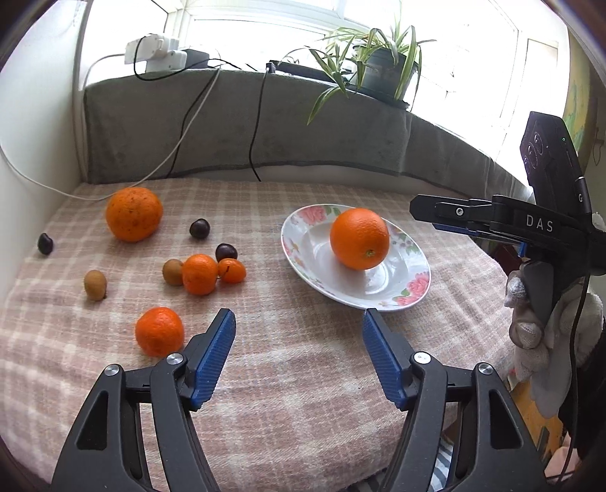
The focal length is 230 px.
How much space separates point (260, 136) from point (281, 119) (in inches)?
1.86

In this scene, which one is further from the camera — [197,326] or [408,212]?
[408,212]

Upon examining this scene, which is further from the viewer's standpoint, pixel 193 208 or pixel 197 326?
pixel 193 208

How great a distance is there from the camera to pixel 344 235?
0.736 ft

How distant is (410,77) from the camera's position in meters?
0.30

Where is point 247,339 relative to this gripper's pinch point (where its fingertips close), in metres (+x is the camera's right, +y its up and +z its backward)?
(-0.042, -0.037, -0.048)

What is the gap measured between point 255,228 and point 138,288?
161 millimetres

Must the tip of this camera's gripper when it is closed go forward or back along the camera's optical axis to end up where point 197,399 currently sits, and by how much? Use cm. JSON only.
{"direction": "back", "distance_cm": 7.0}

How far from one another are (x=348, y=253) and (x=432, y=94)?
1520mm

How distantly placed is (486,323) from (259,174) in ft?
1.47

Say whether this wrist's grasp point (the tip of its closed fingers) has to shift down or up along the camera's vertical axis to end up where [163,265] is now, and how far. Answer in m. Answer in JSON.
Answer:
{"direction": "up", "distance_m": 0.021}

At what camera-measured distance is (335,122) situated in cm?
37.7

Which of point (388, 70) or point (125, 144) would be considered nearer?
point (125, 144)

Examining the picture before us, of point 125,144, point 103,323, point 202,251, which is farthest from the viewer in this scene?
point 125,144

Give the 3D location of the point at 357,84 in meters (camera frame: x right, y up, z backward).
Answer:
(0.081, 0.230, -0.253)

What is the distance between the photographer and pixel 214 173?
15.07 inches

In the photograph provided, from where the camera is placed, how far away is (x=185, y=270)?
18.5cm

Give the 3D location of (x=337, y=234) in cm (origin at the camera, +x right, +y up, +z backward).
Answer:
(3.9, 1.7, -23.1)

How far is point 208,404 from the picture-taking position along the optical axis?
0.423ft

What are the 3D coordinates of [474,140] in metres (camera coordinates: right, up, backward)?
(1.397, 0.880, -1.295)

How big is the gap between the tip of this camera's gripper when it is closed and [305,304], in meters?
0.09

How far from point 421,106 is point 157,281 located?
5.188 feet

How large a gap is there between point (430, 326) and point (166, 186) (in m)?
0.42

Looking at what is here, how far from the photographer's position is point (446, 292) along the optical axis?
0.27m

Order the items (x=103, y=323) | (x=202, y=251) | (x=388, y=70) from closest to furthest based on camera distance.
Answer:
(x=103, y=323) → (x=202, y=251) → (x=388, y=70)

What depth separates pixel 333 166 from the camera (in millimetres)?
443

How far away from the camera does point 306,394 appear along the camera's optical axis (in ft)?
0.50
